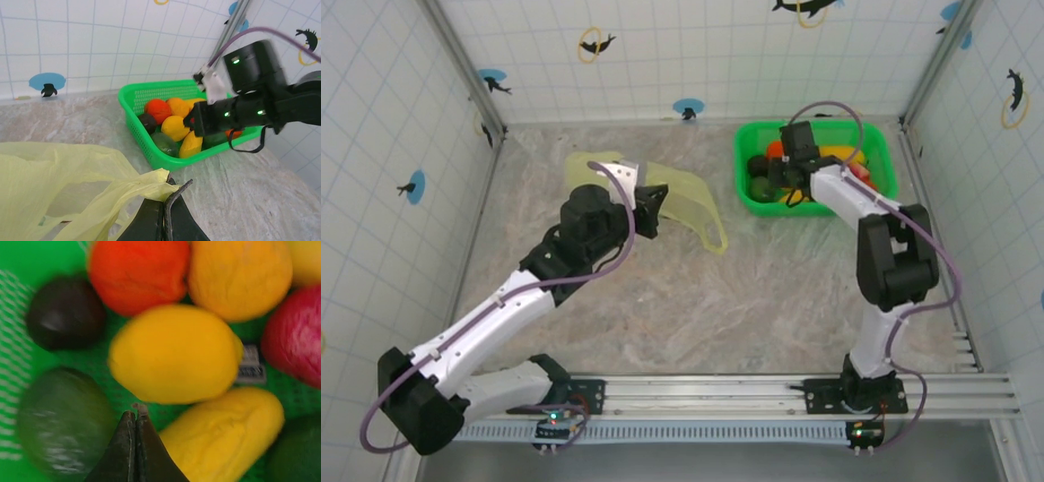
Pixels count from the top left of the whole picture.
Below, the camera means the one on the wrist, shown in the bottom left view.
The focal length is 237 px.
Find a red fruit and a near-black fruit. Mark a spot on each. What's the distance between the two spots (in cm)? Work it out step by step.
Red fruit: pixel (137, 263), depth ≈ 14.8 cm
Near-black fruit: pixel (65, 313), depth ≈ 15.6 cm
Difference across the image ≈ 5.7 cm
Depth difference = 15.6 - 14.8 = 0.8 cm
Total distance = sqrt(difference across the image^2 + depth difference^2) = sqrt(5.7^2 + 0.8^2) = 5.8 cm
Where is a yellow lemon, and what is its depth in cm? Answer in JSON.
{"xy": [175, 354], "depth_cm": 13.9}
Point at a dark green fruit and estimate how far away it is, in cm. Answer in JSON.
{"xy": [65, 423], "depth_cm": 13.4}
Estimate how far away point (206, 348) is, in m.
0.14
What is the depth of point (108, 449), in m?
0.06
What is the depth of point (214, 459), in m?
0.13
